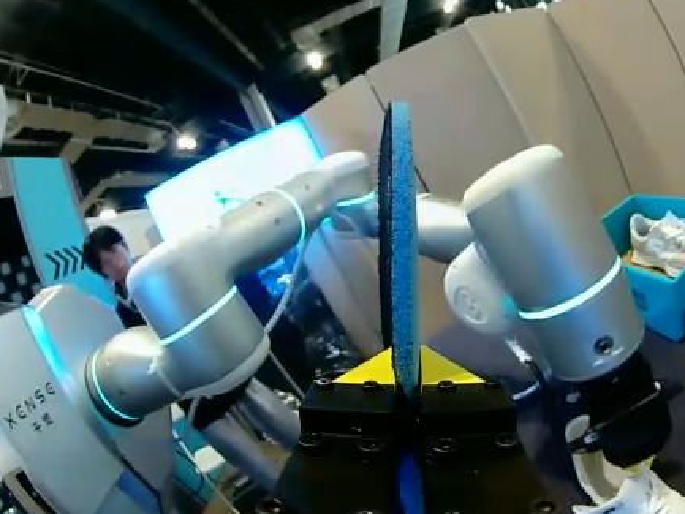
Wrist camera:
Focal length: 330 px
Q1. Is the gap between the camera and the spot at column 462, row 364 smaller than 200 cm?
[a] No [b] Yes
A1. b

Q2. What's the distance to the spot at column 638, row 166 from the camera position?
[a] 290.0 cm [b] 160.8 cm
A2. b

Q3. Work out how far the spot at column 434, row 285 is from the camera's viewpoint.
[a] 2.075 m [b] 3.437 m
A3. a

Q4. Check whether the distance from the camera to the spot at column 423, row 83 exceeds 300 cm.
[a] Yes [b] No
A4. b

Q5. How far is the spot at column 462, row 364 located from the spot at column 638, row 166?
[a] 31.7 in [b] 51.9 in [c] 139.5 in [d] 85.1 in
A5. d

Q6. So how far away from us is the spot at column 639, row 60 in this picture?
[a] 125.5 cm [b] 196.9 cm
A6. a

